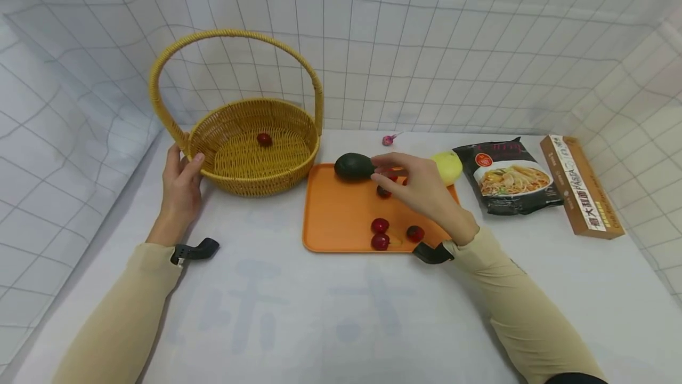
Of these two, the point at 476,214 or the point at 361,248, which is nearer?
the point at 361,248

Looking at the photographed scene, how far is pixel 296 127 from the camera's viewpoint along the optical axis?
0.605 meters

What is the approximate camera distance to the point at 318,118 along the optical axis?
48.1 centimetres

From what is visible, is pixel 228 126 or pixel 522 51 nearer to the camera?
pixel 522 51

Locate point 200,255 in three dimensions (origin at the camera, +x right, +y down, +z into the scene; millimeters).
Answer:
(-249, 115, 419)

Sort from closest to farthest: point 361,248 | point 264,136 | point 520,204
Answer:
1. point 361,248
2. point 520,204
3. point 264,136

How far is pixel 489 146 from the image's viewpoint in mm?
555

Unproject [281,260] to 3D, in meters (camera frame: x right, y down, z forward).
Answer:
(-0.122, 0.129, 0.437)

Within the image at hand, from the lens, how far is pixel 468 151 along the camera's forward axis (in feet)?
1.823

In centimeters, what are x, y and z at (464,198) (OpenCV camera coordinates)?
(23.1, 1.3, 52.3)

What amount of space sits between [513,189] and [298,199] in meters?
0.424

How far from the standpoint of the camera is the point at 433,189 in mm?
365

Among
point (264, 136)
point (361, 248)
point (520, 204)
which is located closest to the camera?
point (361, 248)

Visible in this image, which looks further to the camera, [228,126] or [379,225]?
[228,126]

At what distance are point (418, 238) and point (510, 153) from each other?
0.289m

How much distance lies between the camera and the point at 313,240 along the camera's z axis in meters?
0.454

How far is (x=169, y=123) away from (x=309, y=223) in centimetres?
29.0

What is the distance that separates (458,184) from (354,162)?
0.748 feet

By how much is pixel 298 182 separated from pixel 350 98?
235mm

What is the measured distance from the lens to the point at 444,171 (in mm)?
475

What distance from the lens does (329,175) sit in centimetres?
53.5

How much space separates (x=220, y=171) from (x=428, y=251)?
441 millimetres

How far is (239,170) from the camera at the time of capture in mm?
533
